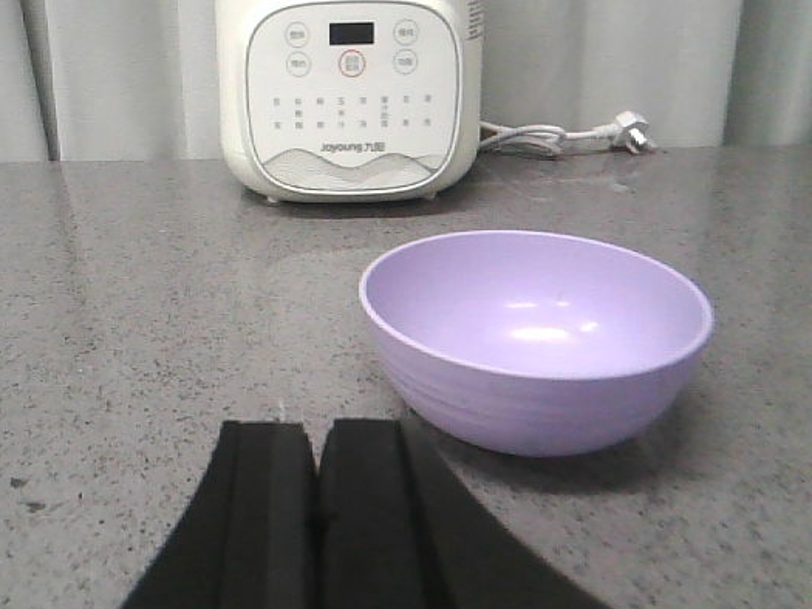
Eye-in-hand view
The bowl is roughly 11.5 cm across.
